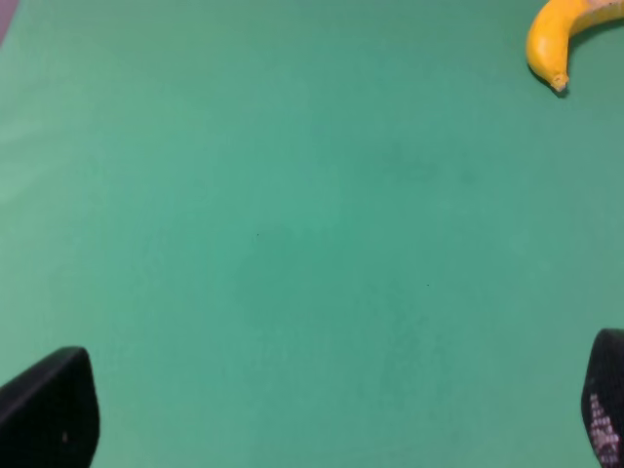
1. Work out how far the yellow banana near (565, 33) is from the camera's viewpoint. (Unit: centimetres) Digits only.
49.6
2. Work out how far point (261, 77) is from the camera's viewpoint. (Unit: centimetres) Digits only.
49.0
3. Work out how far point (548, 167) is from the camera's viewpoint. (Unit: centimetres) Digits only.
44.9
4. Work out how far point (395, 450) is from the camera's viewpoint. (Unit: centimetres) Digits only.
33.8
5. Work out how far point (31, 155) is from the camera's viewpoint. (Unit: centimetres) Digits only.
43.9
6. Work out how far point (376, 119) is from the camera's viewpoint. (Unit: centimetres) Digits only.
47.0
